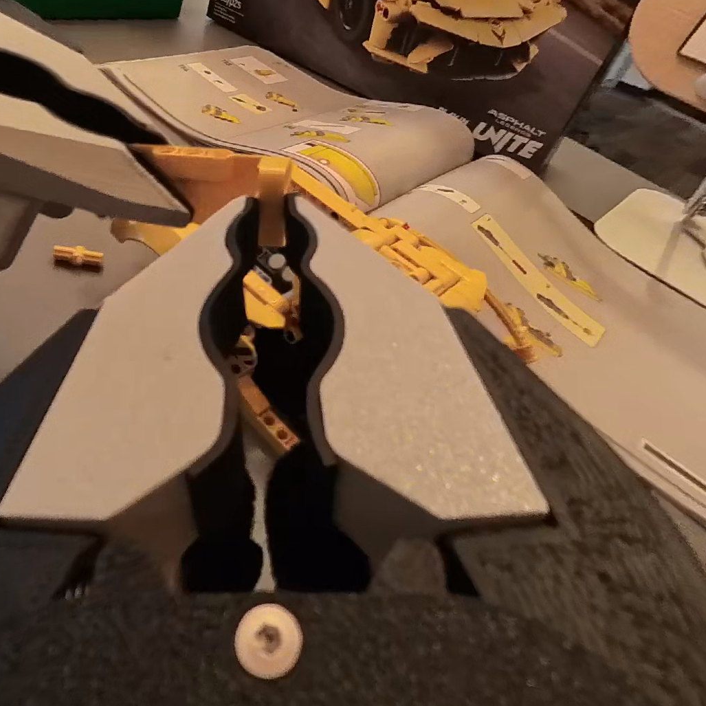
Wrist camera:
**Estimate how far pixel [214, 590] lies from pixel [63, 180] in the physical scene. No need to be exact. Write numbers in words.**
Fourteen centimetres

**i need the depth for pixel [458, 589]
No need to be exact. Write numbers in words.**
Seven centimetres

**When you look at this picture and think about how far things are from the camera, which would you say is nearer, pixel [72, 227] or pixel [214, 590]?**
Pixel [214, 590]

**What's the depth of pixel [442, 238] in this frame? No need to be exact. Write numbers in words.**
Thirty-four centimetres

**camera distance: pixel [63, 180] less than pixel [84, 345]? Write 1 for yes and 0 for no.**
0

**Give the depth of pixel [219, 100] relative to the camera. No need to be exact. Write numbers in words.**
Forty-two centimetres

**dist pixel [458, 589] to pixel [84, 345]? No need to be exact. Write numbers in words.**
Six centimetres

